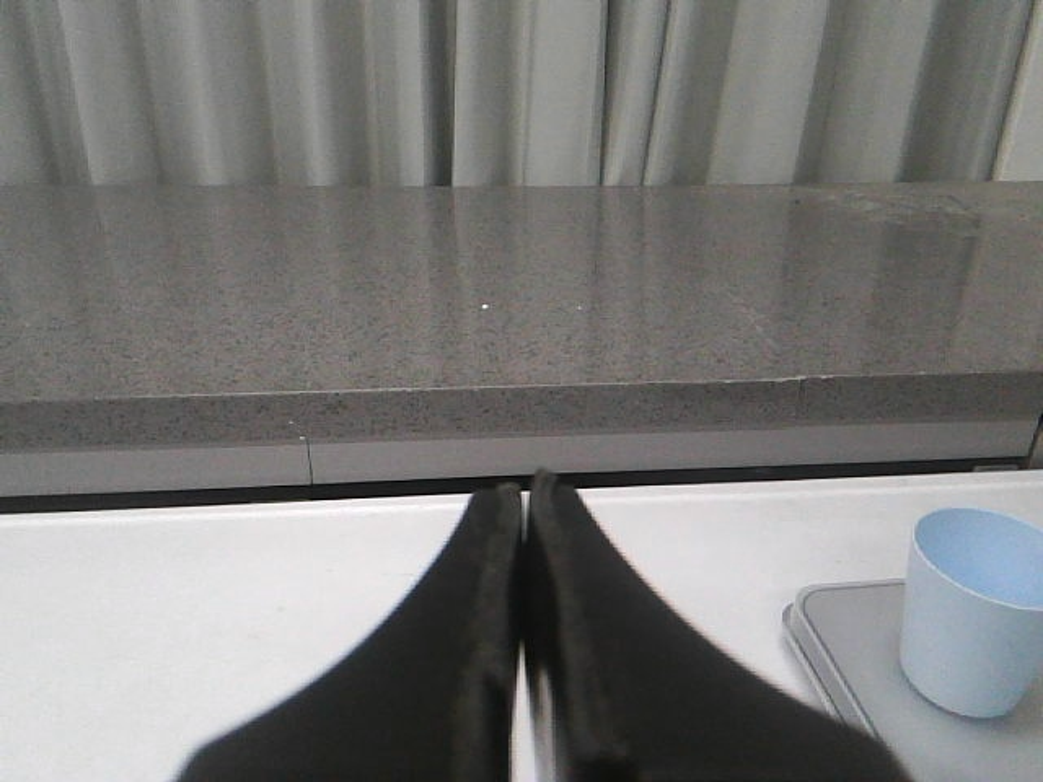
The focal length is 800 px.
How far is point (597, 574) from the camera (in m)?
0.091
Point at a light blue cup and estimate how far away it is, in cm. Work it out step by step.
Pixel: (972, 619)
Opposite edges: (971, 509), (971, 716)
Apparent size = 716 - 509 = 207 px
Actual size ~ 10.0 cm
Distance from the camera = focal length * actual size / apparent size = 800 * 10.0 / 207 = 38.6 cm
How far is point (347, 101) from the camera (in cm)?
111.1
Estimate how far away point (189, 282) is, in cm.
77.1
